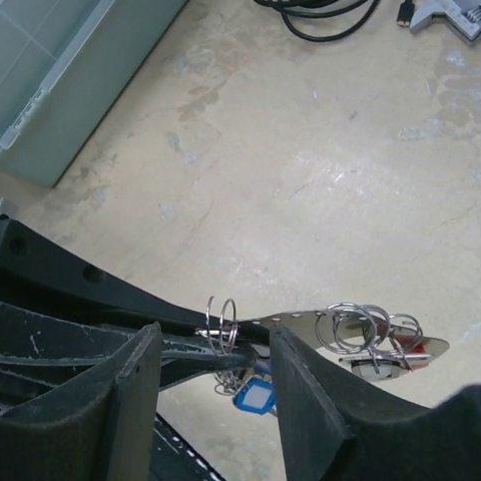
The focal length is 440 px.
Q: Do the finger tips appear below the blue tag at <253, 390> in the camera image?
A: no
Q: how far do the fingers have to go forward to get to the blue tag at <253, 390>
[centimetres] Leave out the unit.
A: 1.6
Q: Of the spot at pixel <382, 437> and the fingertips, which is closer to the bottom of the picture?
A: the spot at pixel <382, 437>
